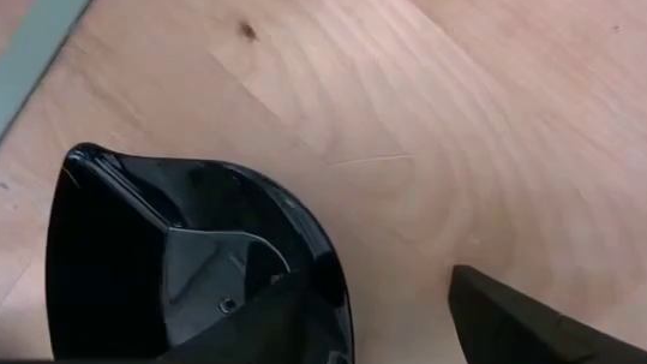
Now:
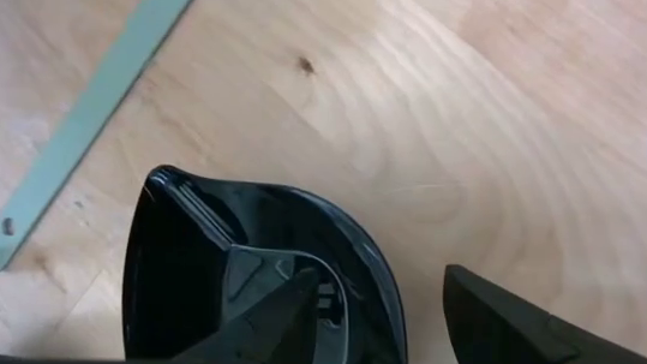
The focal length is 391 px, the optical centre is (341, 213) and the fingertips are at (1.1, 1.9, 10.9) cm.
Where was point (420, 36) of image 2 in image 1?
out of view
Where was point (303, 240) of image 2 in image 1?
[245, 221]
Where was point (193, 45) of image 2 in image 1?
[124, 6]
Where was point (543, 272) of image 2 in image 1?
[494, 244]
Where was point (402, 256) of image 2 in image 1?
[346, 231]
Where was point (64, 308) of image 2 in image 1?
out of view
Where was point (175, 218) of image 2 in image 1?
[104, 200]
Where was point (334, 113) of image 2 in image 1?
[278, 82]
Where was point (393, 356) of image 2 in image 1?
[335, 337]
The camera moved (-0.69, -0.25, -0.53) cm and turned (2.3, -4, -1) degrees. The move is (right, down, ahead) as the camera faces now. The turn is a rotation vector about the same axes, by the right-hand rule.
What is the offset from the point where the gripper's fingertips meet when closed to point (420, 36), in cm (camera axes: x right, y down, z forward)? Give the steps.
Same point in image 1: out of view, so can't triangulate
Depth ≈ 10.6 cm
Right of the camera = (x - centre x) × depth / focal length = (420 - 341) × 10.6 / 391 = 2.1 cm
Down from the camera = (y - centre y) × depth / focal length = (36 - 213) × 10.6 / 391 = -4.8 cm
Offset = (right, down, depth) - fingertips = (2.1, -4.8, 10.6) - (1.1, 1.9, 10.9) = (1.0, -6.7, -0.3) cm
Would closing now pinch that exact spot? no
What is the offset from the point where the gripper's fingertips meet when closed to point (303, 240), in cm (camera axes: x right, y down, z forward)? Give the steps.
Same point in image 1: (245, 221)
Lens distortion: small
With the camera's turn undone = (245, 221) rotated by (-2.3, 4, 1) degrees = (273, 235)
Shift in x = 273 - 303 = -30 px
Pixels from centre = 273 - 341 = -68 px
Depth = (focal length × move right - pixels from centre × move ahead) / shift = (391 × (-0.69) - (-68) × (-0.53)) / (-30) = (-269.79 - 36.04) / (-30) = -305.83 / (-30) = 10.2 cm
Right of the camera = (x - centre x) × depth / focal length = (303 - 341) × 10.2 / 391 = -1.0 cm
Down from the camera = (y - centre y) × depth / focal length = (240 - 213) × 10.2 / 391 = 0.7 cm
Offset = (right, down, depth) - fingertips = (-1.0, 0.7, 10.2) - (1.1, 1.9, 10.9) = (-2.1, -1.2, -0.7) cm
Would closing now pinch that exact spot? maybe
